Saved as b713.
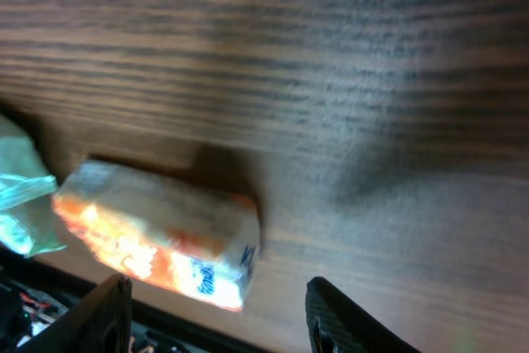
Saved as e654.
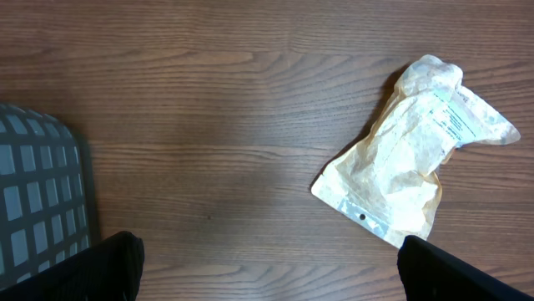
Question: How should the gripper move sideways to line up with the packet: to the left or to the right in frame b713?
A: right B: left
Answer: B

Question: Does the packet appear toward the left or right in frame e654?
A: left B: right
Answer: B

